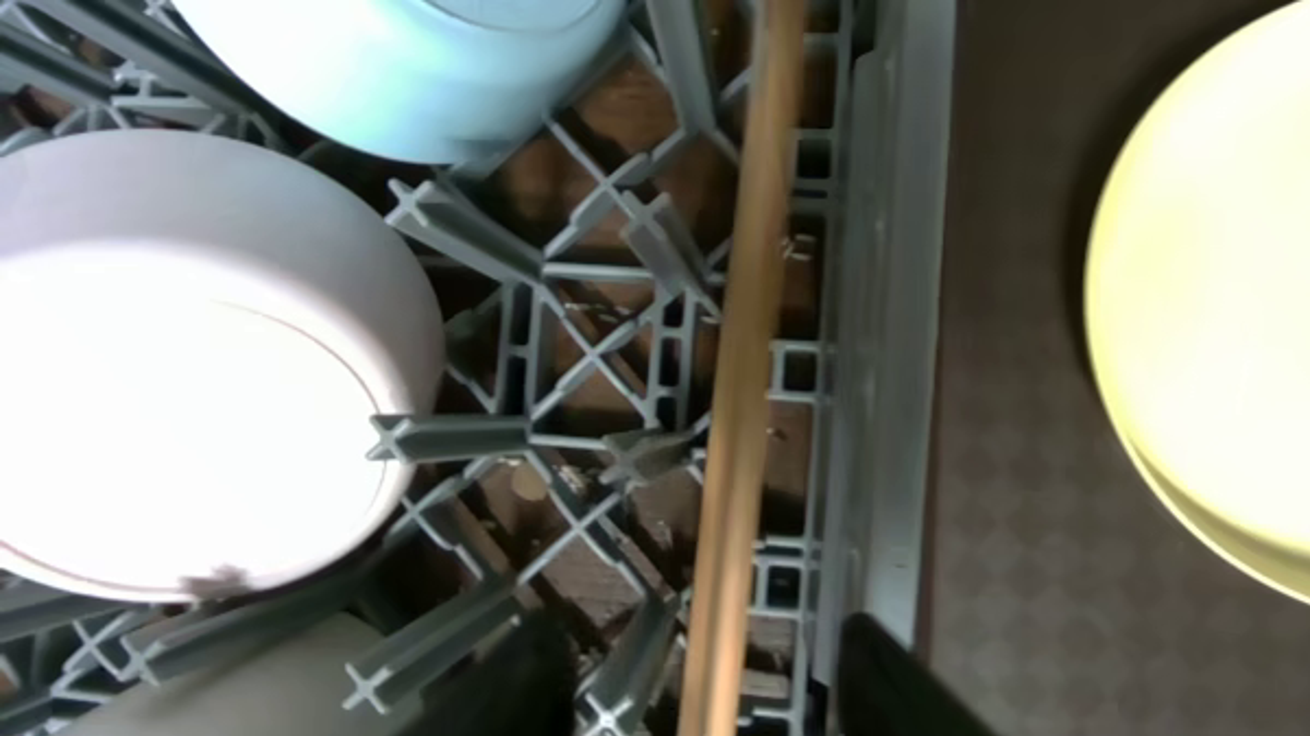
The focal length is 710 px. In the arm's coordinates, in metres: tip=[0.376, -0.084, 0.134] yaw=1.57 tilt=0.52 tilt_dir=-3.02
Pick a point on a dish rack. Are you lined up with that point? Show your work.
Dish rack: at (837, 566)
Going straight down, the gripper lands at: (730, 521)
Gap right in the picture ≈ 0.028 m
Gap up in the picture ≈ -0.005 m
Picture right, in the arm's axes = (cos(yaw), sin(yaw)) = (cos(1.57), sin(1.57)) = (0.001, 1.000)
Picture up, in the arm's axes = (-sin(yaw), cos(yaw)) = (-1.000, 0.001)
Move = gap right × picture right + gap up × picture up = 0.028 × (0.001, 1.000) + (-0.005) × (-1.000, 0.001) = (0.005, 0.028) m
Target = tip + move = (0.376, -0.084) + (0.005, 0.028) = (0.381, -0.056) m
Length of the move = √(0.005² + 0.028²) = 0.028 m
Lined up (within 0.02 m)? 0.028 ≥ 0.02, so no
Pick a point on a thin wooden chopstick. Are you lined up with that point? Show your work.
Thin wooden chopstick: at (778, 46)
Going straight down, the gripper lands at: (730, 521)
Gap right in the picture ≈ 0.014 m
Gap up in the picture ≈ 0.143 m
Picture right, in the arm's axes = (cos(yaw), sin(yaw)) = (cos(1.57), sin(1.57)) = (0.001, 1.000)
Picture up, in the arm's axes = (-sin(yaw), cos(yaw)) = (-1.000, 0.001)
Move = gap right × picture right + gap up × picture up = 0.014 × (0.001, 1.000) + 0.143 × (-1.000, 0.001) = (-0.143, 0.014) m
Target = tip + move = (0.376, -0.084) + (-0.143, 0.014) = (0.233, -0.070) m
Length of the move = √((-0.143)² + 0.014²) = 0.144 m
Lined up (within 0.02 m)? 0.144 ≥ 0.02, so no
